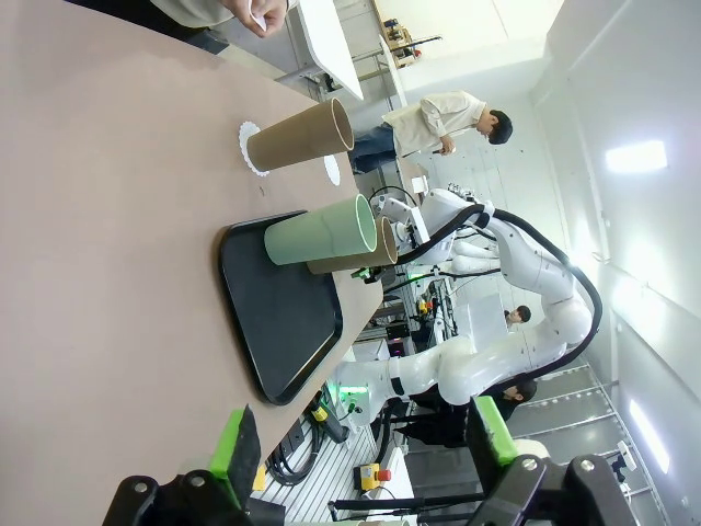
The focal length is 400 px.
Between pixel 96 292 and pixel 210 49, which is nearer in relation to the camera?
pixel 96 292

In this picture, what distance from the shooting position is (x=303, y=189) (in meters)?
0.800

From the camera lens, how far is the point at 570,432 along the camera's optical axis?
3.427m

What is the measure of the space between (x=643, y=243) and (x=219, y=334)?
11.623 ft

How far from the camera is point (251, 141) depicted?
1.998 feet

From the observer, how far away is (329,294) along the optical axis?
2.642 ft

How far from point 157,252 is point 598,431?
437.6 centimetres

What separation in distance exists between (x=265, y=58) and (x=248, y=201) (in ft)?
9.593

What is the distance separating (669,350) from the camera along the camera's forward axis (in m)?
2.425

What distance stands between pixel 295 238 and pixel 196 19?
476mm

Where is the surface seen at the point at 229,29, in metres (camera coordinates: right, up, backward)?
(-0.539, 1.082, -1.544)

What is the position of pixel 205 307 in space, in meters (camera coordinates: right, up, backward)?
(-0.168, -0.049, -0.449)

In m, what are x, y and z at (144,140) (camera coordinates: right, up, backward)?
(-0.229, 0.140, -0.393)

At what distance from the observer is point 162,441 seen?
335mm

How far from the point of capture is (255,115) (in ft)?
2.164

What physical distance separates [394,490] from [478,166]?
475.9 centimetres

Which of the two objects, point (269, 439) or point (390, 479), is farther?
point (390, 479)

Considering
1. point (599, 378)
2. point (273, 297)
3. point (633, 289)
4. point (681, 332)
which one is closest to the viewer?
point (273, 297)

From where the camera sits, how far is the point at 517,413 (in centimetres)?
407.5

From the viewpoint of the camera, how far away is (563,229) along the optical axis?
15.750 ft

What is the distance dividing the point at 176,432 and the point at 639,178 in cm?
353.9

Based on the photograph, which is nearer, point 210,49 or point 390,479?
point 390,479

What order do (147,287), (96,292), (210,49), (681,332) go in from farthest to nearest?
(681,332)
(210,49)
(147,287)
(96,292)
